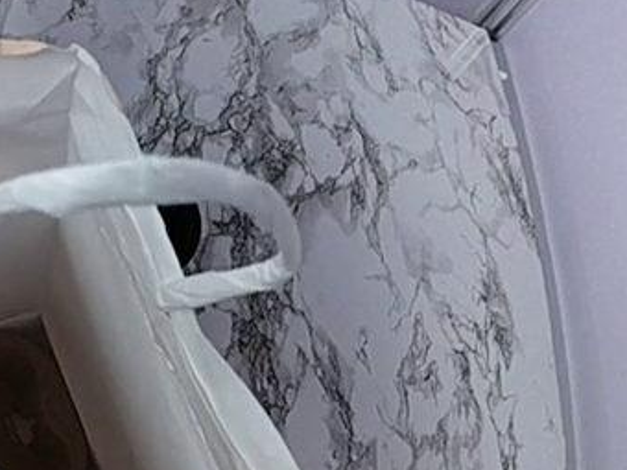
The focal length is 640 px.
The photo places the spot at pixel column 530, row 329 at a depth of 564 millimeters.
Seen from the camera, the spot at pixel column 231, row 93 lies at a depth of 526 millimeters.
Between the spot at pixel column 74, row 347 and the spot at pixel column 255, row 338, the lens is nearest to the spot at pixel column 74, row 347.
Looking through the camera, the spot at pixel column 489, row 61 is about 729 millimeters away.
